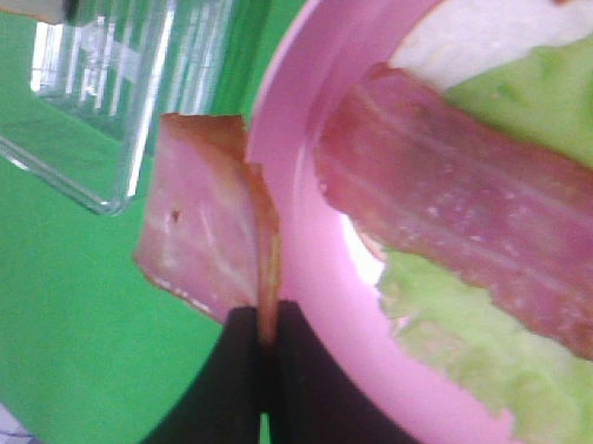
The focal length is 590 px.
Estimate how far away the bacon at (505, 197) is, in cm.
16.4
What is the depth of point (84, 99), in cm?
29.2
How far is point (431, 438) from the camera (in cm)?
20.9
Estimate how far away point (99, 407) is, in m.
0.329
